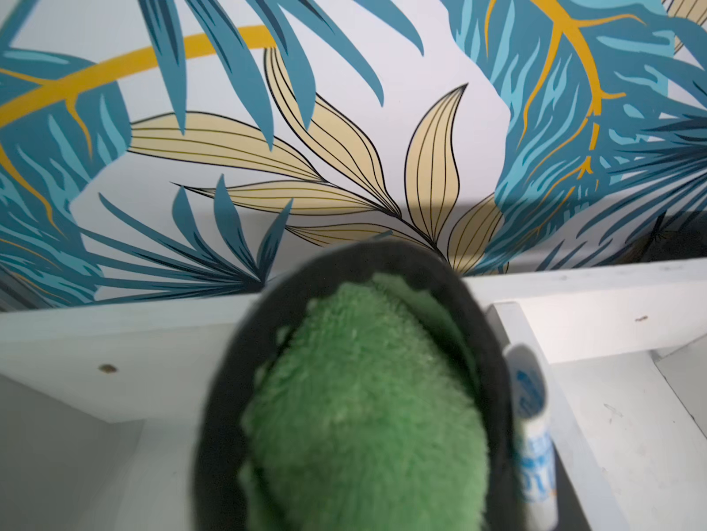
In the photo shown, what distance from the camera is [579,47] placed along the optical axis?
296 millimetres

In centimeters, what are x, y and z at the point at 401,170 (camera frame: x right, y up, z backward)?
(6.2, 11.5, -37.8)

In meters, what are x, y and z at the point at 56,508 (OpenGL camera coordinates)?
(-0.123, -0.095, -0.133)

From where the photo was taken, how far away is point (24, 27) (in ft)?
0.803

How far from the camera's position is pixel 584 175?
42.3 centimetres

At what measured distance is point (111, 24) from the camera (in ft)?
0.813

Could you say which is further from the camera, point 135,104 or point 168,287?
point 168,287

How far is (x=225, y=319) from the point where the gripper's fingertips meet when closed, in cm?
6.3

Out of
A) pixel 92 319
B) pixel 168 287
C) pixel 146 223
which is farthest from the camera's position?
pixel 168 287

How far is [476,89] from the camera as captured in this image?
0.317 meters

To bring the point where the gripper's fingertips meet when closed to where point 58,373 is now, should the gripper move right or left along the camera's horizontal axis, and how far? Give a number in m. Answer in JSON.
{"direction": "left", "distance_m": 0.120}

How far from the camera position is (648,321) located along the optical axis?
0.509ft

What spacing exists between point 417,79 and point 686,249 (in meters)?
0.534

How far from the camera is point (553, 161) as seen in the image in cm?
39.7

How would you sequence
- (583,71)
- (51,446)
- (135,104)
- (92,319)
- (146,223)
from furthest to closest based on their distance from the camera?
1. (146,223)
2. (583,71)
3. (135,104)
4. (51,446)
5. (92,319)

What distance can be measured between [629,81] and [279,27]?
39.8 cm

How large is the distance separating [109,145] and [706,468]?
54.7cm

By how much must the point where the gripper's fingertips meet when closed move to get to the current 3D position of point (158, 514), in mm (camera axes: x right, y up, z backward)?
(-109, -72, -69)

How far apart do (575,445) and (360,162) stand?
330mm

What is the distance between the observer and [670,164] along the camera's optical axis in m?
0.427

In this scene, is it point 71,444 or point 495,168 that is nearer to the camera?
point 71,444

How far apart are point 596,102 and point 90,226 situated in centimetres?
63.1

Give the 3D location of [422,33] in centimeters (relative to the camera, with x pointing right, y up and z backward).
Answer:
(6.6, 20.5, -27.5)

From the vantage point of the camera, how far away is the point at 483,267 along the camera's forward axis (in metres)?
0.552

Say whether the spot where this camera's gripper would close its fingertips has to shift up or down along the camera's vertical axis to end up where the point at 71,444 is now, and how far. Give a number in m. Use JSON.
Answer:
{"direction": "down", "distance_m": 0.025}

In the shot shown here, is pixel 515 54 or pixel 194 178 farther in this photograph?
pixel 194 178

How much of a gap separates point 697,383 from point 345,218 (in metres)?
0.371
